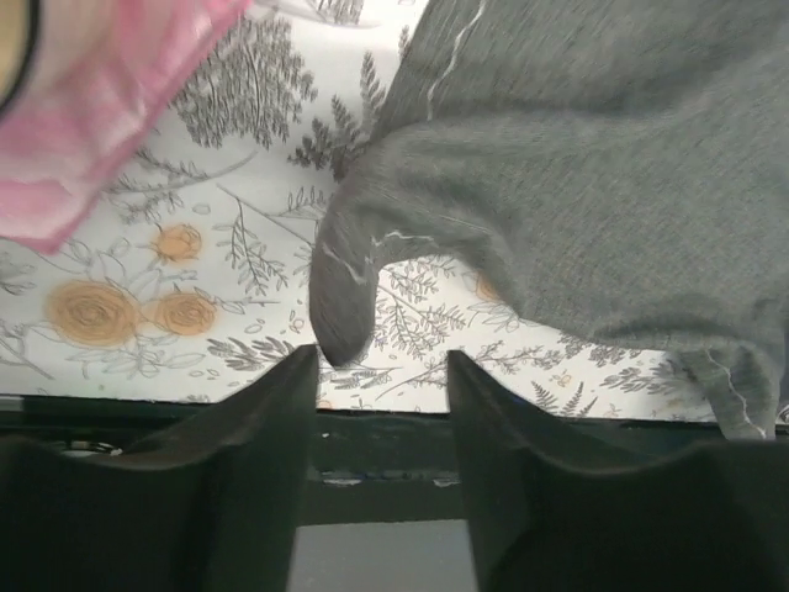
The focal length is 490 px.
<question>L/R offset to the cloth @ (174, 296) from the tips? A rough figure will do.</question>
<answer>About 10 centimetres left, I think.</answer>
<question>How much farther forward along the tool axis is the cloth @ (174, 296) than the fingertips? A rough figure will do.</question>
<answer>Around 7 centimetres forward.</answer>
